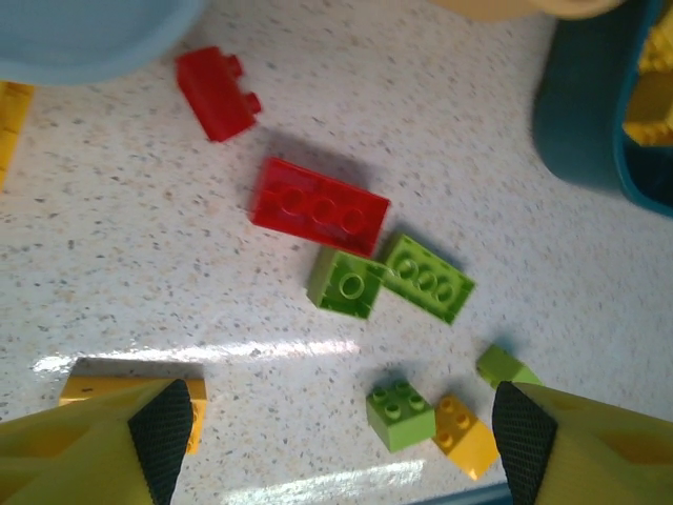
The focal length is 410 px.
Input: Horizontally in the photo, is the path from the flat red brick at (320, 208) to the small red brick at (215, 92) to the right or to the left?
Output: left
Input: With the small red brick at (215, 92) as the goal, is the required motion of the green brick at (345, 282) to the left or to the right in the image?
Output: left
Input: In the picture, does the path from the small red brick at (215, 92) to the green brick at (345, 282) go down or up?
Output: down
